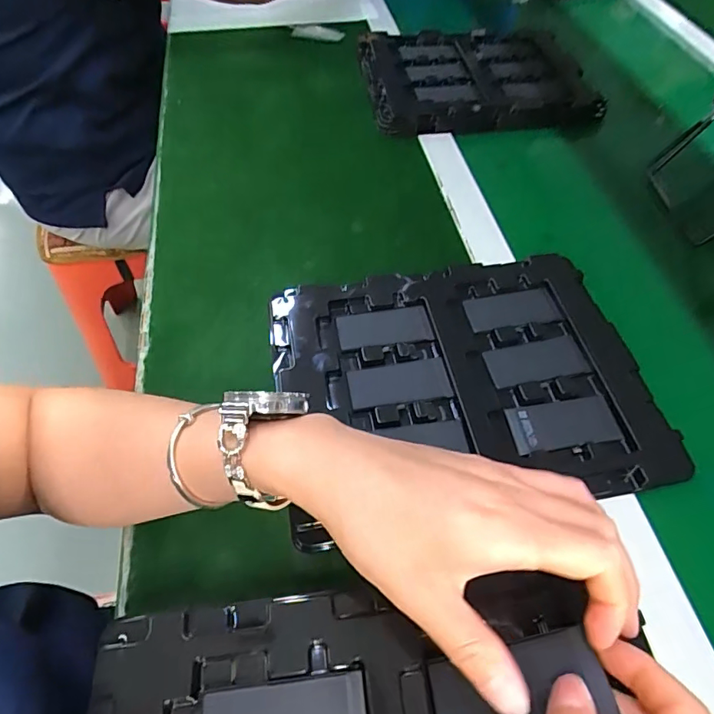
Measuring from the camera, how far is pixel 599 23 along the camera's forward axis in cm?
111.1

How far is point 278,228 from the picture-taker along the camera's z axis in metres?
0.493

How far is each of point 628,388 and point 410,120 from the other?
39.3 cm

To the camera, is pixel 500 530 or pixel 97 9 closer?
pixel 500 530

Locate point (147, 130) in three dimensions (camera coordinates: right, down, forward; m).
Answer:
(-0.304, -0.327, 0.722)

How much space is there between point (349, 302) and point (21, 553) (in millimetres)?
419

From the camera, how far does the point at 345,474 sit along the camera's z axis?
0.733 ft

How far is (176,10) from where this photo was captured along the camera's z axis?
0.704 meters

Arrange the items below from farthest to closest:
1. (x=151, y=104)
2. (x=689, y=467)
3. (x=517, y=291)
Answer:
1. (x=151, y=104)
2. (x=517, y=291)
3. (x=689, y=467)

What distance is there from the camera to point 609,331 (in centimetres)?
41.1

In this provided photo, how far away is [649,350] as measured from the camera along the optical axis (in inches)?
23.06

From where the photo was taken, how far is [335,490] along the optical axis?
0.722 feet

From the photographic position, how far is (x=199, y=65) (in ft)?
2.226

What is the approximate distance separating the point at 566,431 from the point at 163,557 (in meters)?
0.285

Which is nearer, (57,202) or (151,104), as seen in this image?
(151,104)

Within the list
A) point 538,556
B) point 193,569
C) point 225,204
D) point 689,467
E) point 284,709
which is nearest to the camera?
point 538,556

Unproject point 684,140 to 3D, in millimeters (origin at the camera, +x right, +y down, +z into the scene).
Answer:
(339, -223, 516)

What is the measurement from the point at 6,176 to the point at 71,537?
0.553 meters

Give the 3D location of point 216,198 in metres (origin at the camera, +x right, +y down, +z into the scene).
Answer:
(-0.144, -0.163, 0.512)

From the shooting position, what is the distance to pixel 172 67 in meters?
0.663

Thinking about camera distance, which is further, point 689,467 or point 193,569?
point 689,467

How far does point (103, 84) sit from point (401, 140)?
16.43 inches

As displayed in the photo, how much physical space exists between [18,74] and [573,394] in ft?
2.545
